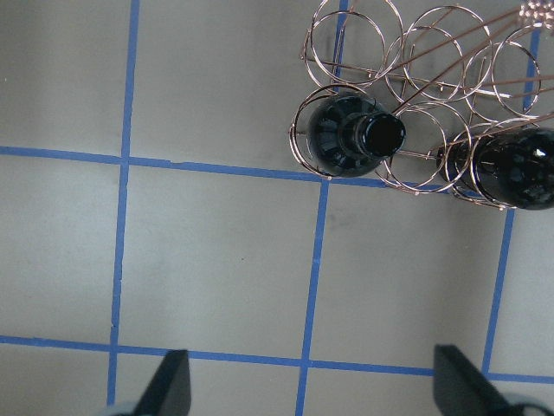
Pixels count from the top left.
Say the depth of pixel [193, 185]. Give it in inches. Maybe 19.2 inches.
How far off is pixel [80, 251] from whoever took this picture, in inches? About 19.4 inches from the camera.
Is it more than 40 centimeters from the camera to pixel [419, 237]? yes
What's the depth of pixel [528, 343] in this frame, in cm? 52.3 centimeters, roughly.
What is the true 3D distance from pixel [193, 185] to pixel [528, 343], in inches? Roughly 18.9 inches.
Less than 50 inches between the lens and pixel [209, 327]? yes
